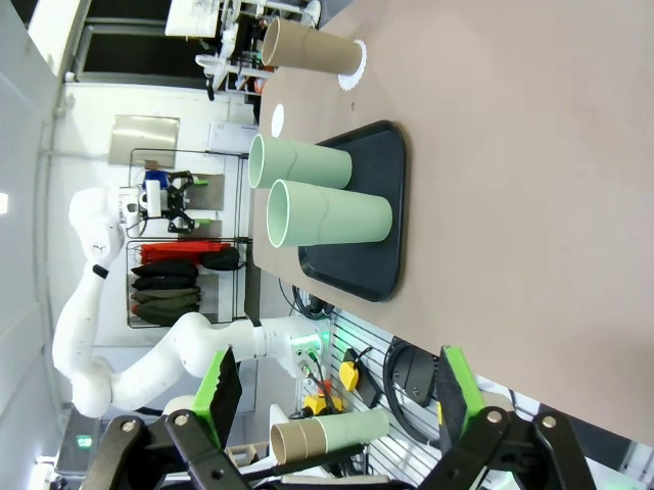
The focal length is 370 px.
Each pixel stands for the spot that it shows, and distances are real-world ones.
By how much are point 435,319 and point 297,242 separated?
0.194 m

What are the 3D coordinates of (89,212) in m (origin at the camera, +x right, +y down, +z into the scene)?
(-0.535, -0.096, 0.700)

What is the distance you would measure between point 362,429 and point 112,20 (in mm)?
5123

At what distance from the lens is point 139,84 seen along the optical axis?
3686 mm

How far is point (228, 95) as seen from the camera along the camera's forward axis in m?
4.100

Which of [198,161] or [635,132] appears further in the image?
[198,161]

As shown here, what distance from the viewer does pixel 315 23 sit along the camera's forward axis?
2.588 meters

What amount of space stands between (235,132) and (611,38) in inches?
163.71

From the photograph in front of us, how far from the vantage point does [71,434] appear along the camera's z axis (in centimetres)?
332.8

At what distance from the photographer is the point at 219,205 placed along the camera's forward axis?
4.198m

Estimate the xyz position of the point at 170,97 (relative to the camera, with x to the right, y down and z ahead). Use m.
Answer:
(-1.889, -1.883, 3.826)

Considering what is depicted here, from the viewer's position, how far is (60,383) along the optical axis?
11.769 feet

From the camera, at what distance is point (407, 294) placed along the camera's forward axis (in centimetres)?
48.3

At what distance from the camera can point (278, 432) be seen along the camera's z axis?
673mm

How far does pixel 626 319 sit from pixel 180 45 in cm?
499.4

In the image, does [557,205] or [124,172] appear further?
[124,172]

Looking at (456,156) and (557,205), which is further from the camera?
(456,156)

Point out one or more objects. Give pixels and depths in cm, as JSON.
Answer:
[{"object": "tray", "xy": [392, 168], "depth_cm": 50.7}, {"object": "cups", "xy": [328, 213], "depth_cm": 45.7}]
